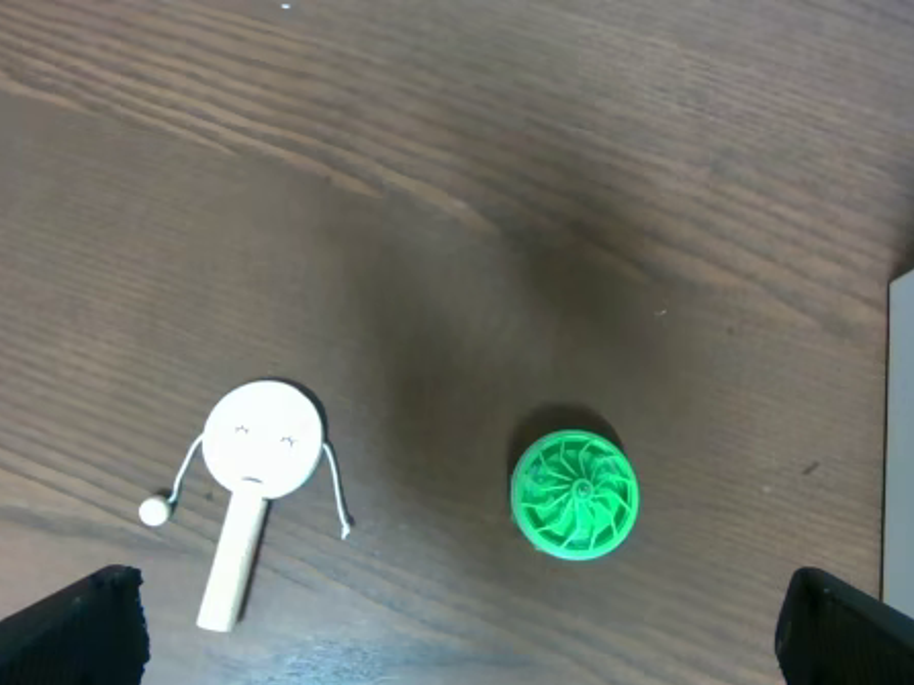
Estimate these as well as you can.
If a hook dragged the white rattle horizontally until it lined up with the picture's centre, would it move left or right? Right
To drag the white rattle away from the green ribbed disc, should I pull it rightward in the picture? No
